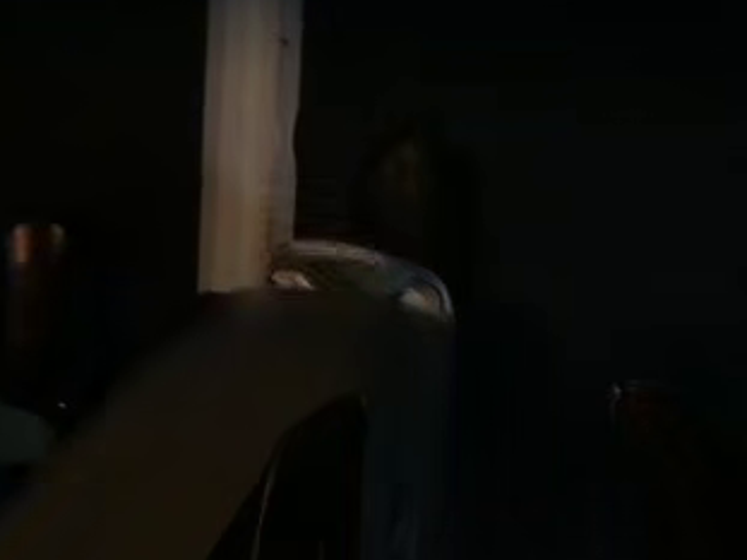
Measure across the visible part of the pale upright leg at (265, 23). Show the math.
Actual size ≈ 6.0 cm
Endpoints: (208, 21), (302, 25)
Apparent size = √((302 − 208)² + (25 − 21)²) = 94 px
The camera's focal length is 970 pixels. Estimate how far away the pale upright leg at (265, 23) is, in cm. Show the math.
Depth = focal length × actual size / apparent size = 970 × 6.0 / 94 = 61.9 cm
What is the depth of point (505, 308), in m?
0.64
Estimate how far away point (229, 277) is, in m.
0.65
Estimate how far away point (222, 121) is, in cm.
63.0
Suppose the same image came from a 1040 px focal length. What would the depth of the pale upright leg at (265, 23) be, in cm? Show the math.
Depth = focal length × actual size / apparent size = 1040 × 6.0 / 94 = 66.4 cm
